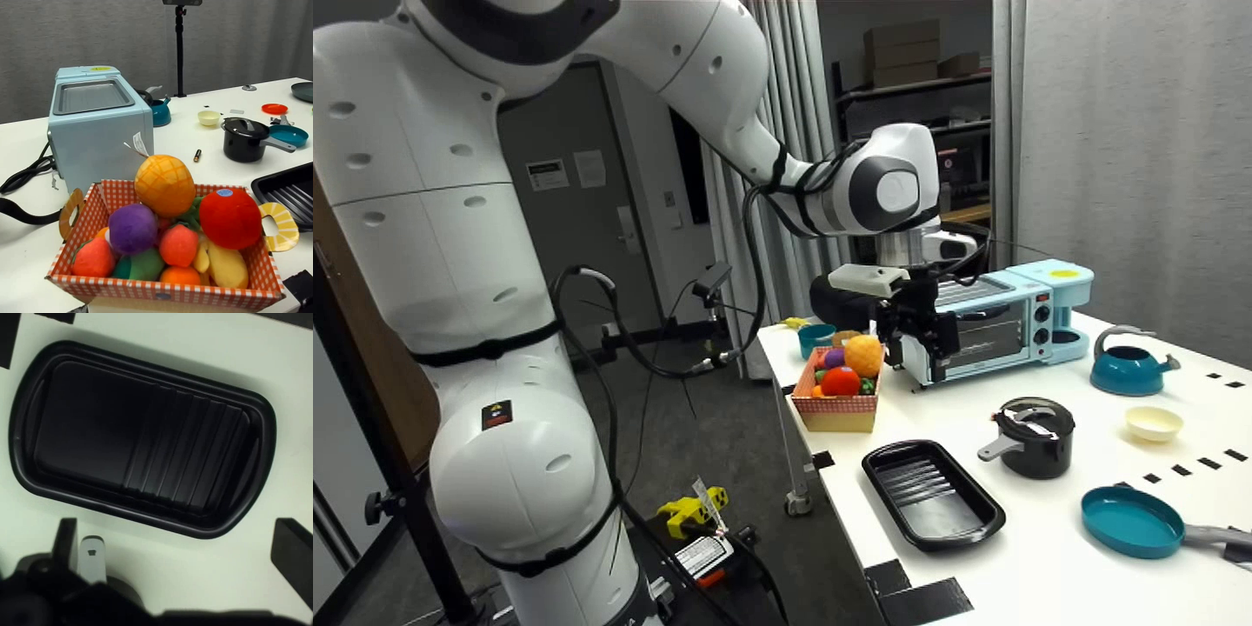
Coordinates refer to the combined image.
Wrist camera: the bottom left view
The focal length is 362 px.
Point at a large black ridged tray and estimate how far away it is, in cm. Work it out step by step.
Pixel: (141, 438)
Opposite edges: (12, 406), (267, 477)
Apparent span = sqrt((267 - 12)^2 + (477 - 406)^2) = 265 px
Actual span ≈ 25.5 cm
Depth = focal length * actual span / apparent span = 362 * 25.5 / 265 = 34.8 cm
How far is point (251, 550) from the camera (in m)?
0.406
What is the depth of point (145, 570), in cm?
42.0
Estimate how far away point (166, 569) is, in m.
0.419
